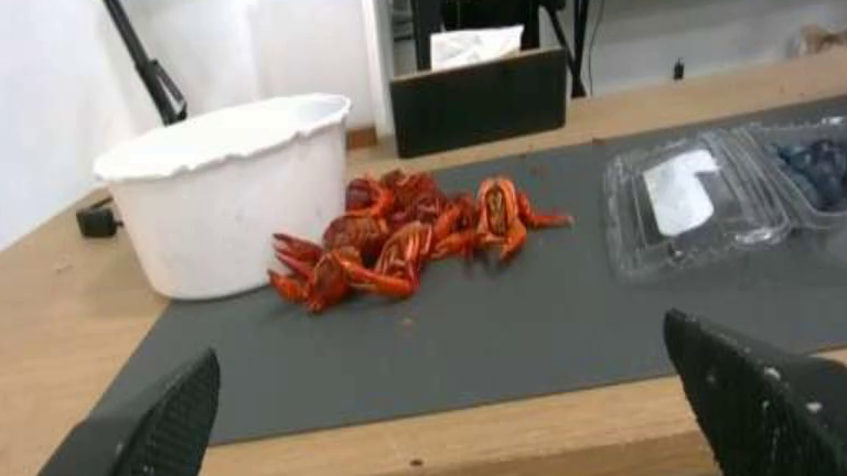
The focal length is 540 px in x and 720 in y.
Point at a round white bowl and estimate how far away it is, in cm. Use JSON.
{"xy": [224, 190], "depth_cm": 40.4}
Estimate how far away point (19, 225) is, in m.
0.894
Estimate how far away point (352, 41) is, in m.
0.795
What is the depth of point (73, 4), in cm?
79.4
